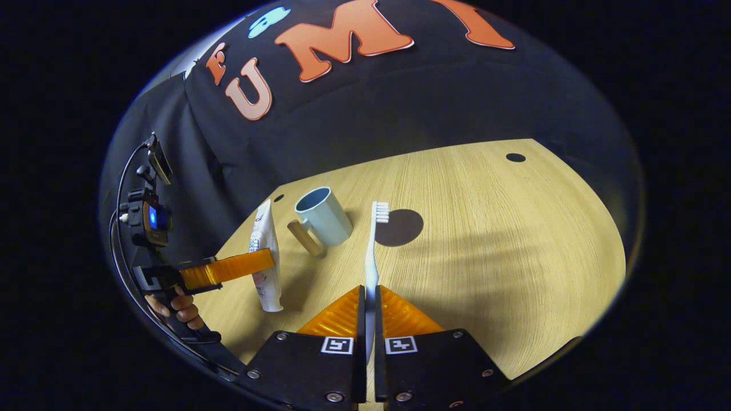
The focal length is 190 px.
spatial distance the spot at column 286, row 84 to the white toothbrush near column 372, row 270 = 61.4 centimeters
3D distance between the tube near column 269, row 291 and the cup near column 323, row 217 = 15.4 centimeters
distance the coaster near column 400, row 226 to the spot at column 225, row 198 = 81.3 centimeters
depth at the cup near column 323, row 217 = 28.5 centimeters
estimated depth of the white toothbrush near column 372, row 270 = 14.5 centimeters
